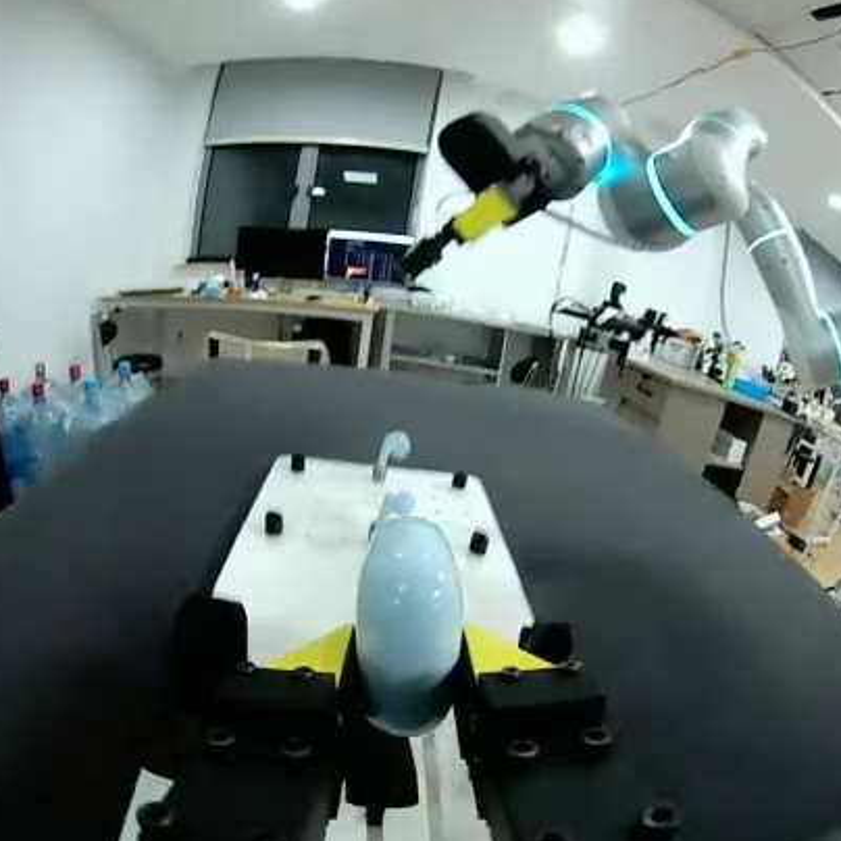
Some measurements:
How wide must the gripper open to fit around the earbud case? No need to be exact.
3 cm

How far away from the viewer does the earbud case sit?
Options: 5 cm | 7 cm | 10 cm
10 cm

